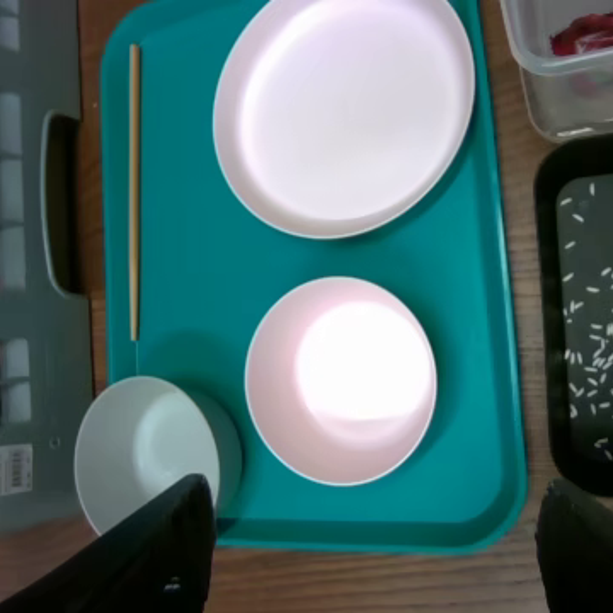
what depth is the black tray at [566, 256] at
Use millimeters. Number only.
328
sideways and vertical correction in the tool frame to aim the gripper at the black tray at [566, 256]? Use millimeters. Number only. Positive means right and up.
113, -39
